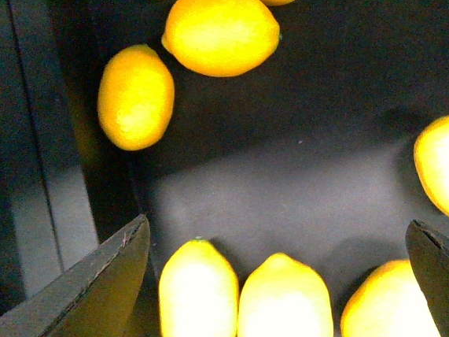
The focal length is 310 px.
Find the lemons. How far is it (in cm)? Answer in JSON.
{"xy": [220, 31], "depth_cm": 22.2}
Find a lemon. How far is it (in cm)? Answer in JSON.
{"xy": [284, 300], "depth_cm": 19.0}
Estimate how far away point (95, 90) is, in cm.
24.8
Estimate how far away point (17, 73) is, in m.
0.215
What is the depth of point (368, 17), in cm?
27.9
